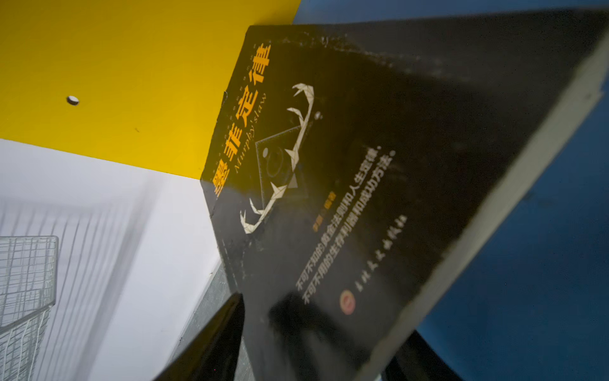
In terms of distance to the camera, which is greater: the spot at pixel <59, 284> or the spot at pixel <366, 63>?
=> the spot at pixel <59, 284>
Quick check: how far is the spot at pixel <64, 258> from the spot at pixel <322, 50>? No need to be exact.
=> about 524 mm
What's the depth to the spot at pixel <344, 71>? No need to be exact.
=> about 93 mm
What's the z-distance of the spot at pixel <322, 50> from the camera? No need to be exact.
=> about 110 mm
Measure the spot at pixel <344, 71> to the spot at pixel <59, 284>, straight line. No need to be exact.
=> about 580 mm
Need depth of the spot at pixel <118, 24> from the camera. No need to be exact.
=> about 145 mm
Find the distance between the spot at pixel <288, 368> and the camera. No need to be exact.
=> about 82 mm
